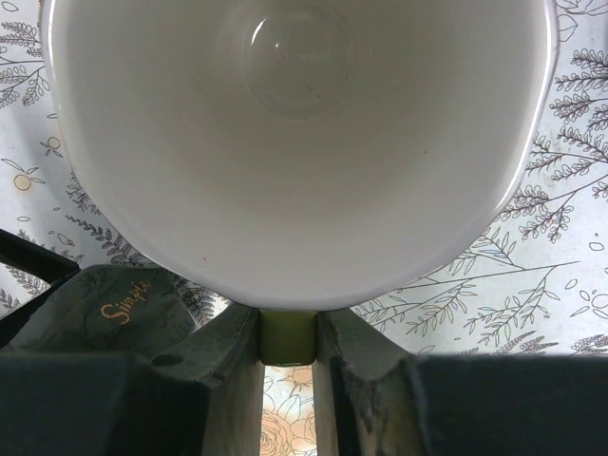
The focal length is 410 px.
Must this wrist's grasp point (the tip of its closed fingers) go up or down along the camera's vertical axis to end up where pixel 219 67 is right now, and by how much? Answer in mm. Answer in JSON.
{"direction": "up", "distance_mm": 67}

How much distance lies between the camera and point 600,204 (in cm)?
18.6

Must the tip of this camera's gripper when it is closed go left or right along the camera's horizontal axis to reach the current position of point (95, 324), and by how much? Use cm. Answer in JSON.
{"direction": "left", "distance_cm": 6.9}

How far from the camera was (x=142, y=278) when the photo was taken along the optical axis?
175 millimetres

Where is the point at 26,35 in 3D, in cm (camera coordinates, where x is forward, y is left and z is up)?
(17.3, 12.1, 8.3)

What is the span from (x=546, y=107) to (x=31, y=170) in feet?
0.768

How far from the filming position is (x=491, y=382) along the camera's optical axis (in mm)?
32

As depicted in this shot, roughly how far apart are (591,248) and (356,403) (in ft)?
0.599

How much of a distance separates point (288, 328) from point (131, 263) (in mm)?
119

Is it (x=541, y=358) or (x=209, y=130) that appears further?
(x=209, y=130)

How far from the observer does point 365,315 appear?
8.19 inches

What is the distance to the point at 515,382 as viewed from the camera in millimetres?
32

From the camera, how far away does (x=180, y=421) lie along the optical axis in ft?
0.162

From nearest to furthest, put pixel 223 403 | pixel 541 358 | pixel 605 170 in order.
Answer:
pixel 541 358 < pixel 223 403 < pixel 605 170

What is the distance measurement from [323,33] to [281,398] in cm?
18.5

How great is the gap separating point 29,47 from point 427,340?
0.231 meters

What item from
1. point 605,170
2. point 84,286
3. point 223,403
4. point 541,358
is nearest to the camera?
point 541,358

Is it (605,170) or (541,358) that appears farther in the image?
(605,170)

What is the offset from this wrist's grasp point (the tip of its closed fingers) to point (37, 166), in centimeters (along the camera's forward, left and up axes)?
(4.2, 12.2, 4.9)

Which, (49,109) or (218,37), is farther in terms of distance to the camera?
(49,109)

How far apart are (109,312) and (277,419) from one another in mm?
127

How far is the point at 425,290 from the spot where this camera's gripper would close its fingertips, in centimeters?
8.5

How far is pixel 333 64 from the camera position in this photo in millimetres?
130

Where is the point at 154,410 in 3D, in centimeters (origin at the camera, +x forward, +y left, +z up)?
(4.4, 1.6, -2.0)

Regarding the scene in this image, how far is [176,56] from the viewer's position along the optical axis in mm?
105

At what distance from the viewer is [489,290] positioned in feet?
0.660

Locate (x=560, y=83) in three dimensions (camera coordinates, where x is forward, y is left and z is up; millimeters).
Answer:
(171, -105, 59)
